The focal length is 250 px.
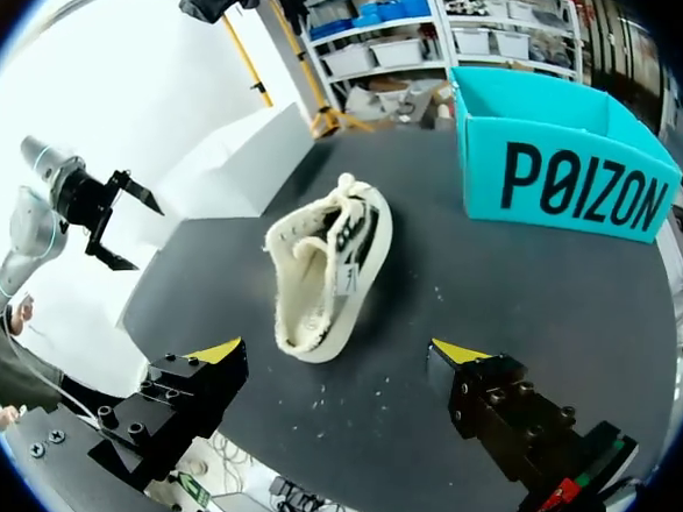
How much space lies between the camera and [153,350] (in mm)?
366

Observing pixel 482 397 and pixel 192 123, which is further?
pixel 192 123

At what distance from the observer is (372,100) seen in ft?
6.915

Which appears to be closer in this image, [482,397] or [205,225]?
[482,397]

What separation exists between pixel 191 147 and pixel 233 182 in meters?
1.364

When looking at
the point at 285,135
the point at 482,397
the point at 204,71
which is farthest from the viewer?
the point at 204,71

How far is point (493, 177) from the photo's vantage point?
24.7 centimetres

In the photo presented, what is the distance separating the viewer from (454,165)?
0.393 metres

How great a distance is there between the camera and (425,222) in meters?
0.339

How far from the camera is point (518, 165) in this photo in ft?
0.715

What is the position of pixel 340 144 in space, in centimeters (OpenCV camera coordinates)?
(-0.3, -27.8, 57.3)

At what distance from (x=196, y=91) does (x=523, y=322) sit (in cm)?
199.0

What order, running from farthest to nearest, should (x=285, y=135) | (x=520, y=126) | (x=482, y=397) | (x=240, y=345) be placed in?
1. (x=285, y=135)
2. (x=520, y=126)
3. (x=240, y=345)
4. (x=482, y=397)

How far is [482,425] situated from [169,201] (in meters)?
0.790

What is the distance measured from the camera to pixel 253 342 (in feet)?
1.016

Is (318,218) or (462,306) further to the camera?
(318,218)

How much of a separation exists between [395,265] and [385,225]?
5.7 centimetres

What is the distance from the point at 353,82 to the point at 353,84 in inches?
1.08

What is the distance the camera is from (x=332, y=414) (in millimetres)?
222

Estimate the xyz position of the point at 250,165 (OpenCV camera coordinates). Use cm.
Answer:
(-18.1, -18.1, 44.7)

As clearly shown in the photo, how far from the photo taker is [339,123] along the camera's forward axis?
219.2 cm

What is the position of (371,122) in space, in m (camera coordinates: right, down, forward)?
(0.292, -1.282, 2.116)

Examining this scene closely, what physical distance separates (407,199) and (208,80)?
5.958 ft
